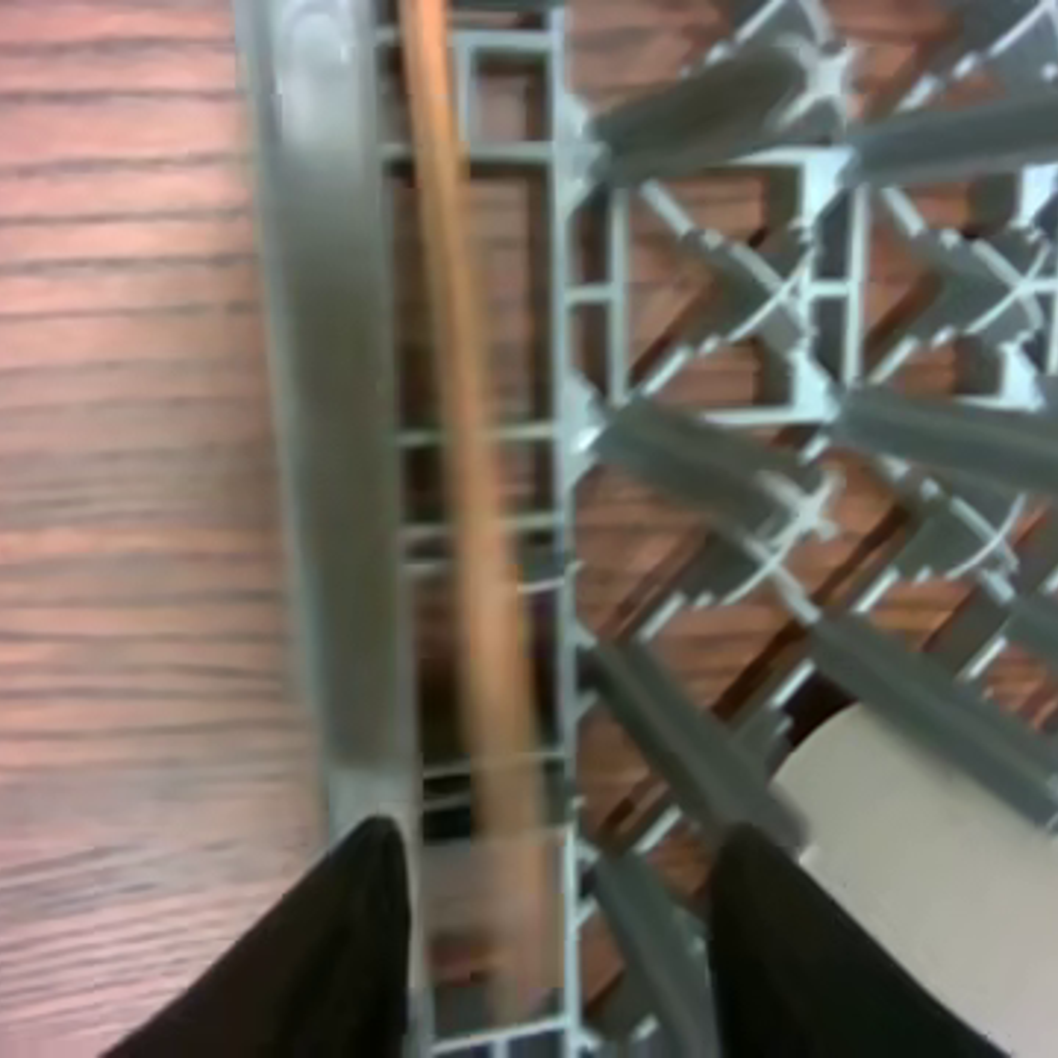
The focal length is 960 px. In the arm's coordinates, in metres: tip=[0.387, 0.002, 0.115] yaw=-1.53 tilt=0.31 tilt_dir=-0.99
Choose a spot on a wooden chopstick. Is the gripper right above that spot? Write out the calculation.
Wooden chopstick: at (462, 559)
Going straight down, the gripper lands at: (415, 555)
Error right in the picture ≈ 0.010 m
Error up in the picture ≈ -0.001 m
Picture right, in the arm's axes = (cos(yaw), sin(yaw)) = (cos(-1.53), sin(-1.53)) = (0.041, -0.999)
Picture up, in the arm's axes = (-sin(yaw), cos(yaw)) = (0.999, 0.041)
Move = error right · picture right + error up · picture up = 0.010 · (0.041, -0.999) + (-0.001) · (0.999, 0.041) = (-0.001, -0.010) m
Target = tip + move = (0.387, 0.002) + (-0.001, -0.010) = (0.386, -0.008) m
Length of the move = √((-0.001)² + (-0.010)²) = 0.010 m
Lined up (within 0.02 m)? 0.010 < 0.02, so yes
